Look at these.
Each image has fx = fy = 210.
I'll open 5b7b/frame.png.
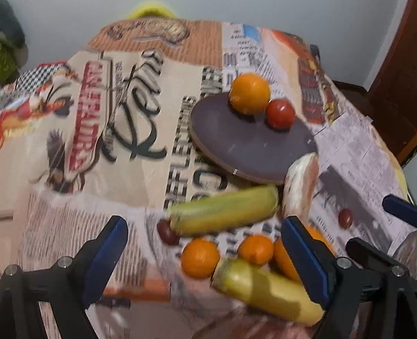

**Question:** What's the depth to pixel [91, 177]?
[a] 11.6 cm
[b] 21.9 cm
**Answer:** b

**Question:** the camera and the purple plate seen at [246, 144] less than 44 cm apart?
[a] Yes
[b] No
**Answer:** a

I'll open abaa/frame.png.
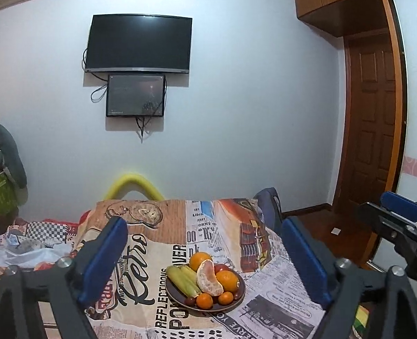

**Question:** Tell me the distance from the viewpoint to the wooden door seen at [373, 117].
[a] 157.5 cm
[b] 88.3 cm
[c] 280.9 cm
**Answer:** a

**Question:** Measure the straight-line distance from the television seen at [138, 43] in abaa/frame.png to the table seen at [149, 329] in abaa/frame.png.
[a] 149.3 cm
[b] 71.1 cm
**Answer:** a

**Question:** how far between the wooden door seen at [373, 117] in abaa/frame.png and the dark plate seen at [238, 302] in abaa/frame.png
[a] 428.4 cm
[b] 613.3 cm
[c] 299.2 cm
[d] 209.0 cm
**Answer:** d

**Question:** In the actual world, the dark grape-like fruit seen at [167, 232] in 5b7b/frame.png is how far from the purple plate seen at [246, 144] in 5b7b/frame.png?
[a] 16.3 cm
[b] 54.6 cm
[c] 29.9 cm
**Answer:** a

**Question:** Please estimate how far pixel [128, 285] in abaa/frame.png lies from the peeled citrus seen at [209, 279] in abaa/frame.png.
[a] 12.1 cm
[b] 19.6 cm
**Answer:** b

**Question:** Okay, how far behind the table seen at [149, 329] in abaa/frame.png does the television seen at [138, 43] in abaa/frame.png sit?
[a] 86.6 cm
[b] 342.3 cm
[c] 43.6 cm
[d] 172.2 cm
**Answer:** a

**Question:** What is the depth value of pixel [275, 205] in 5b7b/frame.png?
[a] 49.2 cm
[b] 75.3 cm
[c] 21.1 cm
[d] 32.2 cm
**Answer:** c

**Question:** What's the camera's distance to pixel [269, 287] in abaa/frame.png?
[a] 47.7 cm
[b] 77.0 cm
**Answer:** a

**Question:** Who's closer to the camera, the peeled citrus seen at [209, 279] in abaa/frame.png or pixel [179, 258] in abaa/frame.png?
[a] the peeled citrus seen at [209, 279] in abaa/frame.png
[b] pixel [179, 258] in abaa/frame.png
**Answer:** a

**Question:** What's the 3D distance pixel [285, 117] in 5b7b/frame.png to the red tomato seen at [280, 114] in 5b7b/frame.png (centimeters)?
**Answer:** 1.0 cm

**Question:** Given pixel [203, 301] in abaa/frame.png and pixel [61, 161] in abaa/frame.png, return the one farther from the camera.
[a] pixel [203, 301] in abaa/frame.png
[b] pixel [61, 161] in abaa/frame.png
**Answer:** b

